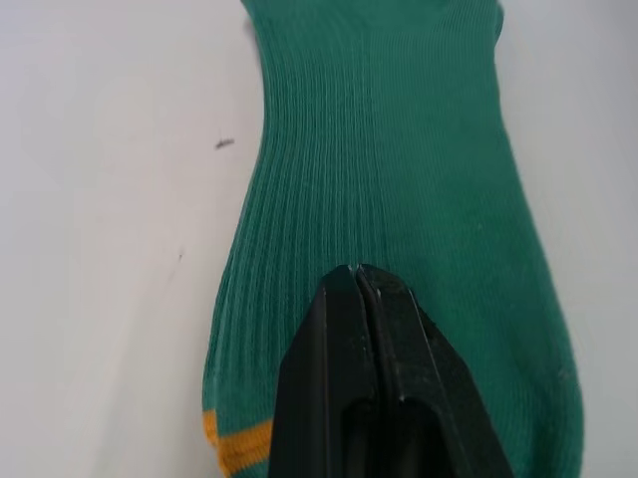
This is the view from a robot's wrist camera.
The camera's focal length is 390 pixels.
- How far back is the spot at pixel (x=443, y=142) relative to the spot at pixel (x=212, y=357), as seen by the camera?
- approx. 3.8cm
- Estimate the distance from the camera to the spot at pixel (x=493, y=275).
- approx. 10.1cm
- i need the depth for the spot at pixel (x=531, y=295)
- approx. 9.8cm
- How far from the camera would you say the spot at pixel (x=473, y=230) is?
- approx. 10.8cm
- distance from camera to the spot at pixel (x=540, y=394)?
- approx. 8.4cm
